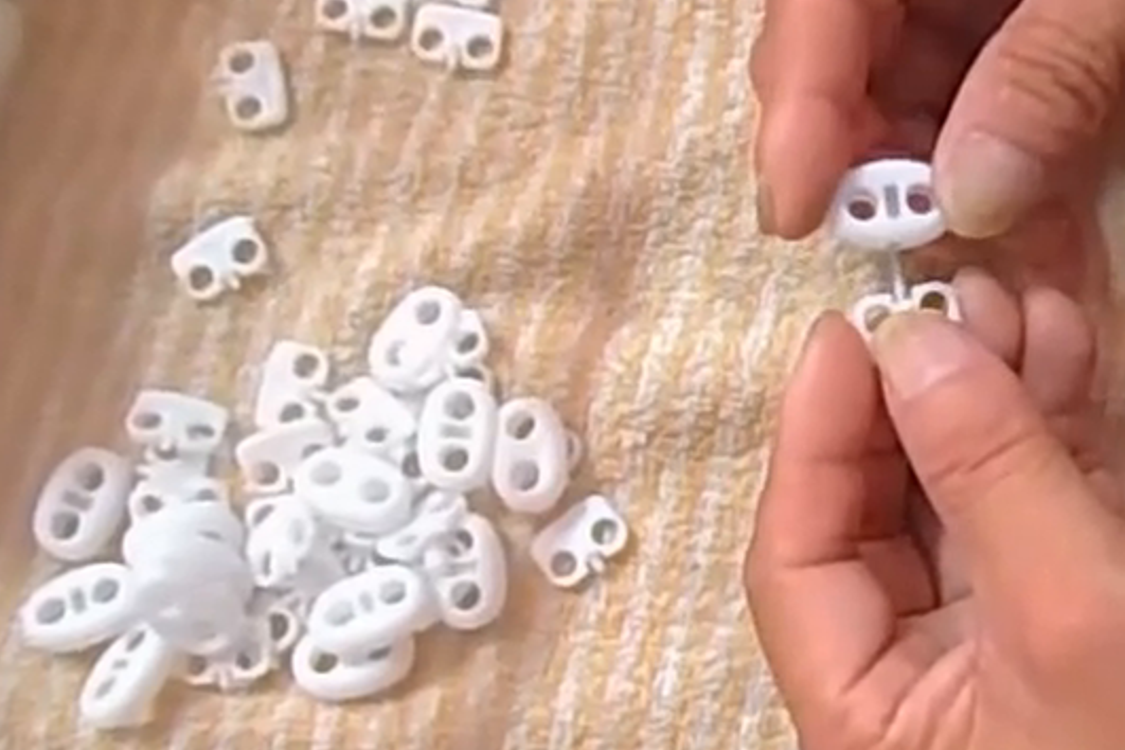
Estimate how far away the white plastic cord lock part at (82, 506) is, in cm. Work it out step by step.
Endpoints: (83, 448), (83, 563)
True size ≈ 2.2 cm
Apparent size = 563 - 448 = 115 px
Focal length ≈ 1550 px
Distance = focal length × true size / apparent size = 1550 × 2.2 / 115 = 29.7 cm
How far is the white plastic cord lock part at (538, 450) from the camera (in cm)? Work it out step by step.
Endpoints: (534, 397), (534, 517)
True size ≈ 2.3 cm
Apparent size = 517 - 397 = 120 px
Distance = focal length × true size / apparent size = 1550 × 2.3 / 120 = 29.7 cm
